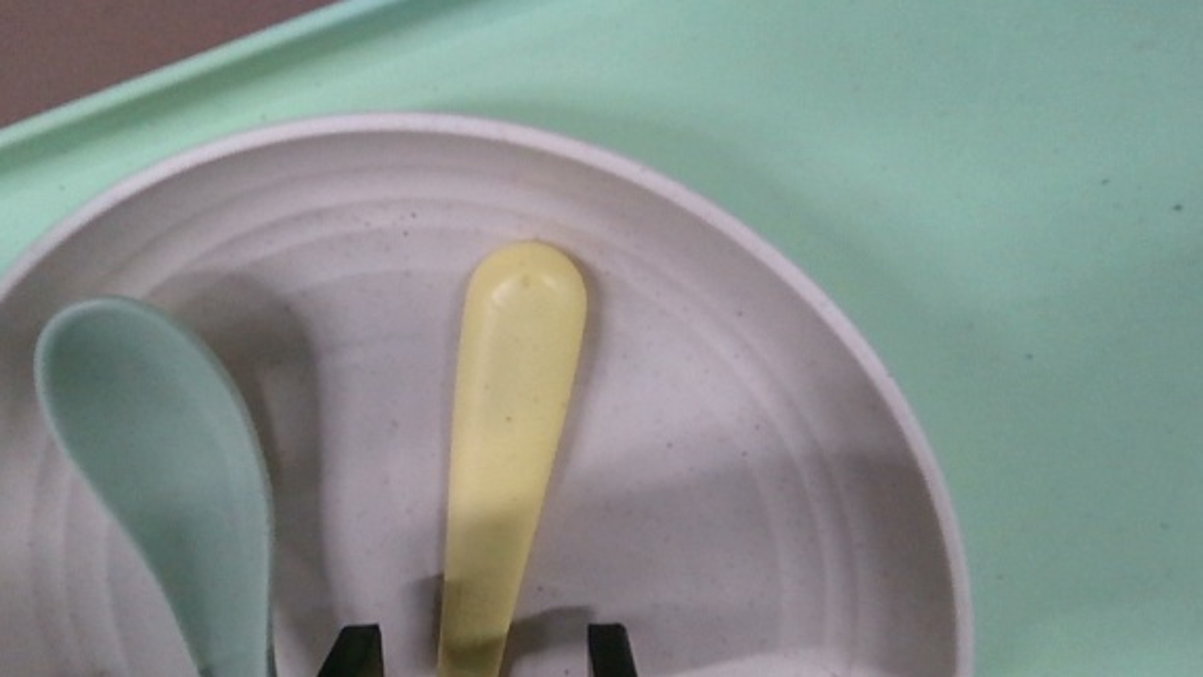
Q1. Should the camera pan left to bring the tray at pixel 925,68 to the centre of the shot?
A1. No.

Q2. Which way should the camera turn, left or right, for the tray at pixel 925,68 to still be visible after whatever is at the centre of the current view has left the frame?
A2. Right.

